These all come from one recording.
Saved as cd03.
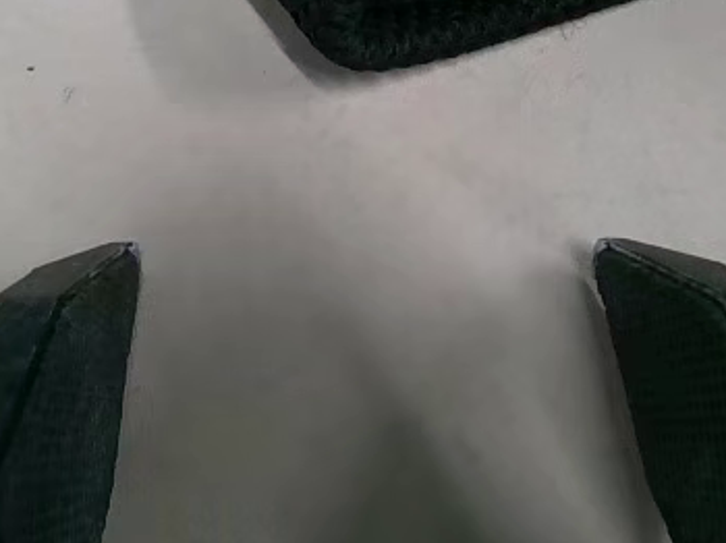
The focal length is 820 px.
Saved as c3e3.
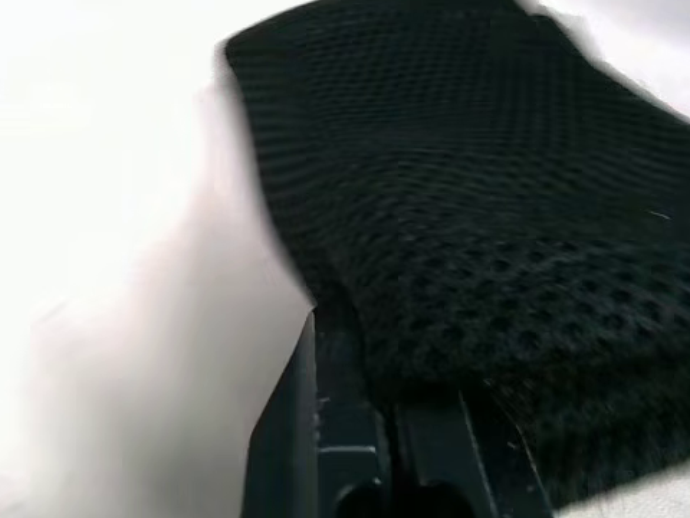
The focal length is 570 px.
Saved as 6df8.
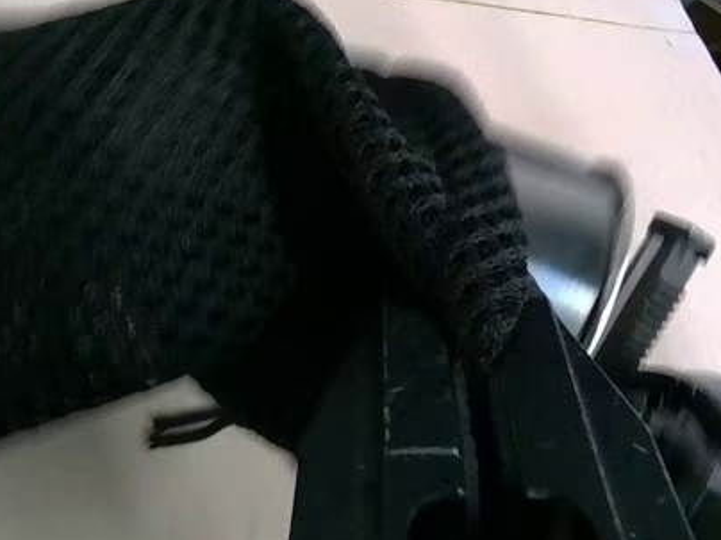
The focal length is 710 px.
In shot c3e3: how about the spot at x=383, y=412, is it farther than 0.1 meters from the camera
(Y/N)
N

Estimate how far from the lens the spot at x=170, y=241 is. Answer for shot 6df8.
0.077 meters

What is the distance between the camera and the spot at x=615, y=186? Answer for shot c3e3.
0.125 meters

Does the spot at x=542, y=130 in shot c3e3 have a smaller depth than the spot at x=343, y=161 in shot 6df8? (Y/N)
N

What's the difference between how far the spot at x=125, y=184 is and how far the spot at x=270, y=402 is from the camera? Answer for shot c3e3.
0.091 meters

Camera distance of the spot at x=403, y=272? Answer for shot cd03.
0.107 meters

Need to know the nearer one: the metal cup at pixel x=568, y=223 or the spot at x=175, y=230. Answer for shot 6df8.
the spot at x=175, y=230

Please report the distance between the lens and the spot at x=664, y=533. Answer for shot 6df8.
0.058 meters

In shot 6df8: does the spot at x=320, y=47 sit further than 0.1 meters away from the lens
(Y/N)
N

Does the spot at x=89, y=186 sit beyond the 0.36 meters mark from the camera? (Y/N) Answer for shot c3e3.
N

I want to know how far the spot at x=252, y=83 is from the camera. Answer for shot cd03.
0.119 meters

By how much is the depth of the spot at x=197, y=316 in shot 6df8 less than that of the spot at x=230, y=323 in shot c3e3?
0.041 meters

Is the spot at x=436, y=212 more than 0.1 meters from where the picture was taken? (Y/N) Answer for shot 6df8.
N

